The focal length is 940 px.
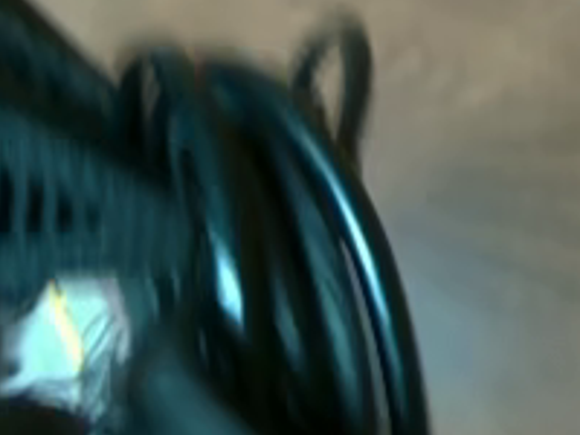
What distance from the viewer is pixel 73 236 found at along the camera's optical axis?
0.165 metres

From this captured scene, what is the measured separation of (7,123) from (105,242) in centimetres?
2.5

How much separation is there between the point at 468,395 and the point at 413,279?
64 millimetres

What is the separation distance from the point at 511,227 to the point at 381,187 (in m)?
0.098

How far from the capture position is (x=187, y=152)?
0.151 metres

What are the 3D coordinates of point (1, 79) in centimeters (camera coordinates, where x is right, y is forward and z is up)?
(-4.5, 15.9, 2.2)

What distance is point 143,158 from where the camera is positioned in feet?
0.537

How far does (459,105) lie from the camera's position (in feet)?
1.363

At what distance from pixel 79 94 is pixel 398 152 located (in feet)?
0.975

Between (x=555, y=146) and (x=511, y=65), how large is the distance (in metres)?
0.049

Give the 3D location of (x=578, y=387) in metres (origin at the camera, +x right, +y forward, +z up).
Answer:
(0.102, 0.331, -0.061)

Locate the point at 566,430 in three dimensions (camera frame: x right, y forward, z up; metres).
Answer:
(0.098, 0.333, -0.076)

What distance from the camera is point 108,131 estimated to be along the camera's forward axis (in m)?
0.166

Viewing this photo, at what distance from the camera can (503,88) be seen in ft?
1.282

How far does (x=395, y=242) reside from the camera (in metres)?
0.441

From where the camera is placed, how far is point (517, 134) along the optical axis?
37.9cm

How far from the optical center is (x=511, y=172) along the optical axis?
14.92 inches
